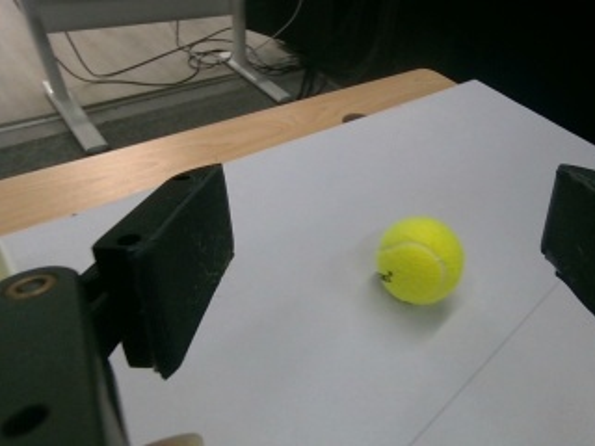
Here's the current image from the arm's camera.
The tennis ball less wide than 4 centimetres? Return JSON.
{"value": false}
